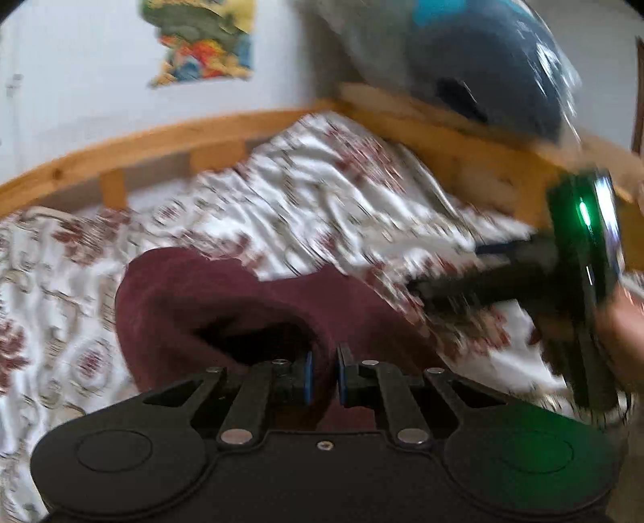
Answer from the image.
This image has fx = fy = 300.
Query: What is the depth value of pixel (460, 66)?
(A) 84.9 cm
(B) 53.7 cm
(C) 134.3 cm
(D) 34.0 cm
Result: (D)
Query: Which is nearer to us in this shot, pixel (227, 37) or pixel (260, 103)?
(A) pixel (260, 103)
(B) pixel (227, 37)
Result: (B)
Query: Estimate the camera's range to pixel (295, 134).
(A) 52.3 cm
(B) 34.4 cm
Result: (A)
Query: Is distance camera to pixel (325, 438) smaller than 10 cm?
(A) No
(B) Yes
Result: (B)
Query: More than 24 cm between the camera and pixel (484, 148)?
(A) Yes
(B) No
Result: (A)
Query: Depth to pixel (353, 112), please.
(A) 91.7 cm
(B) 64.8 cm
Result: (B)
